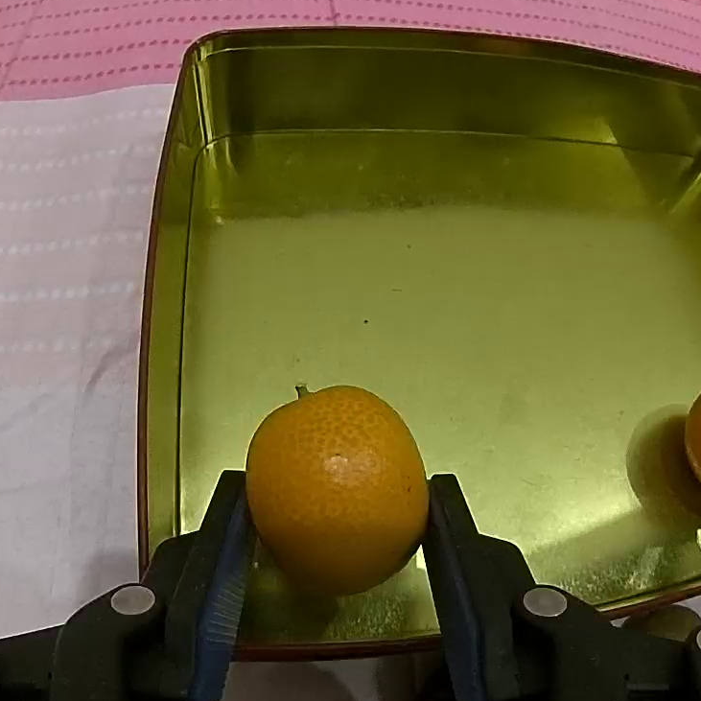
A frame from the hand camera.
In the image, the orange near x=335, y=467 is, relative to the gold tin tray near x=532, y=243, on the left.
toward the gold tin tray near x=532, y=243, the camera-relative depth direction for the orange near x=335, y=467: farther
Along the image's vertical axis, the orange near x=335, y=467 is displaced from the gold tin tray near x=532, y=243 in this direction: down.
